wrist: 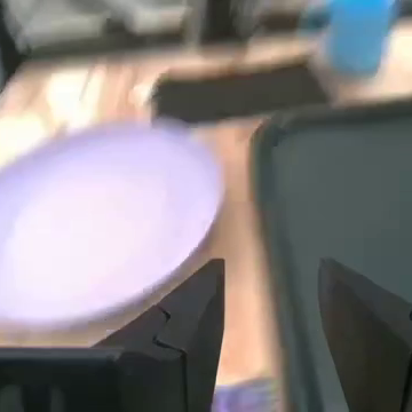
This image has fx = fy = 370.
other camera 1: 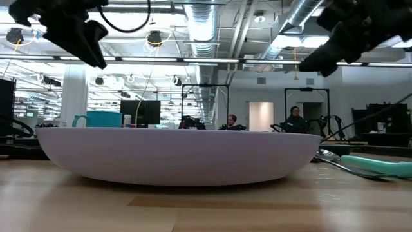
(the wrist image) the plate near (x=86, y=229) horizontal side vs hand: left
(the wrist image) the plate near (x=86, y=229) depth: 14.1 inches
